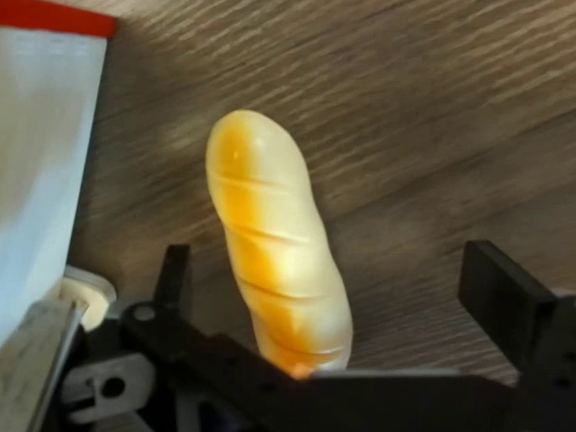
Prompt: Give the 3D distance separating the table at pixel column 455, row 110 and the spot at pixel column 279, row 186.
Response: Best guess: 6.0cm.

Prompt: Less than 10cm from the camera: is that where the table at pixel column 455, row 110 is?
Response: no

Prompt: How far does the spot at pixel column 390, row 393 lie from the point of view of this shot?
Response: Looks like 9.4cm.

